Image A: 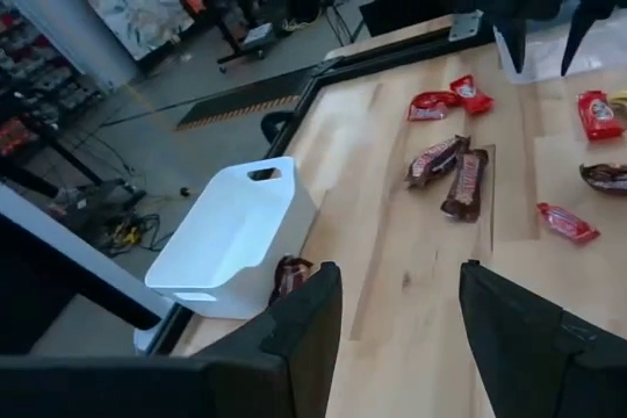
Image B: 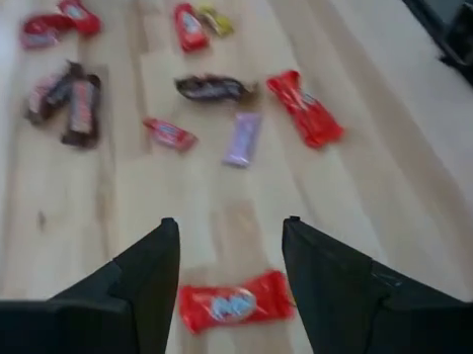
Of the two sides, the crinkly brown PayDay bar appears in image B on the left.
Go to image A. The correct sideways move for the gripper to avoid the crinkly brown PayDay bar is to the left.
